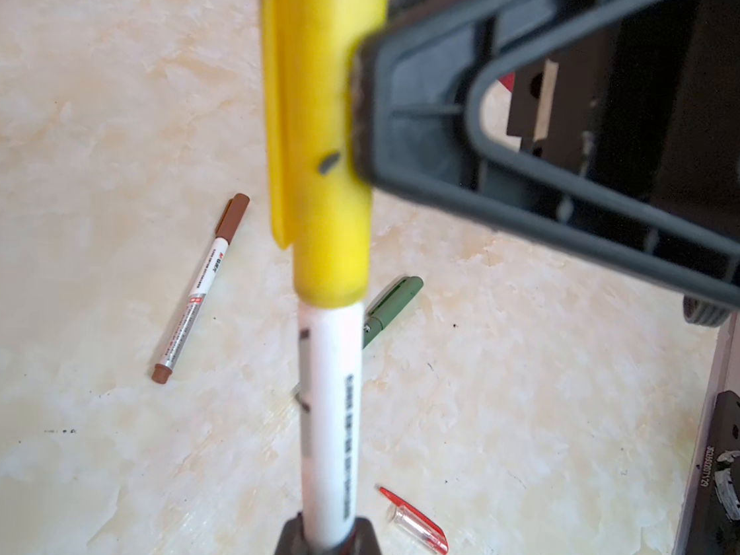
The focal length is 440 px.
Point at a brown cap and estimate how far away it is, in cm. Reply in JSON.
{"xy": [234, 213], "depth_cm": 32.5}
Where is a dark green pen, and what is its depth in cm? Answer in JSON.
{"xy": [397, 298], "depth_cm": 34.0}
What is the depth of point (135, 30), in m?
0.385
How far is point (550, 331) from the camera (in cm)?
39.7
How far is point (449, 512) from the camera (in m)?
0.288
